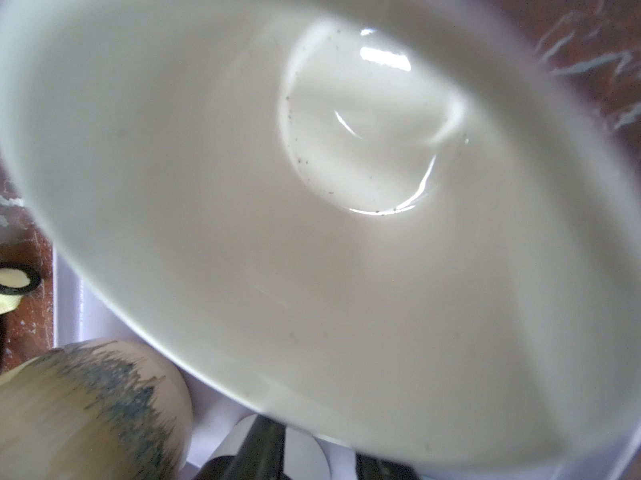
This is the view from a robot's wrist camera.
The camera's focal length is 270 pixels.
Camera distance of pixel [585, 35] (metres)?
0.102 m
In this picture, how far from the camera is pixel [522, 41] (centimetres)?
10.7 cm
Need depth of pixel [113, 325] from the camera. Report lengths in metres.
0.182 m
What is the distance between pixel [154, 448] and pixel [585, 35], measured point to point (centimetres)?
23.9 cm
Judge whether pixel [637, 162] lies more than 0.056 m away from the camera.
yes
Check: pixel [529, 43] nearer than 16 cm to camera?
yes
